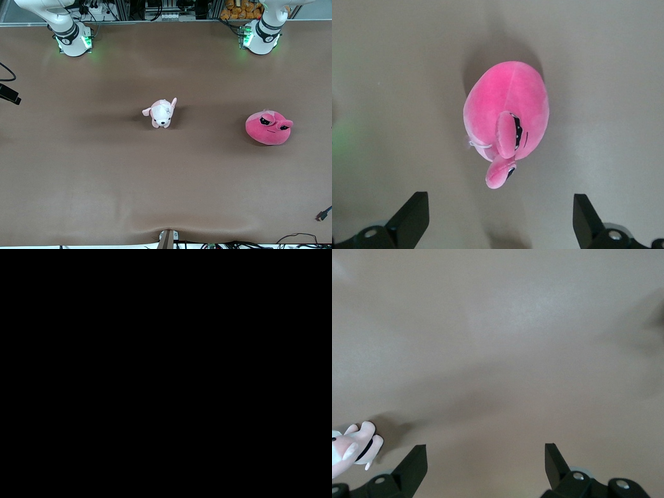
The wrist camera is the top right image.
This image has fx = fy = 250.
Find: distance between gripper tips and the toy located at (505, 120). Answer in inches. Just the number.

7.0

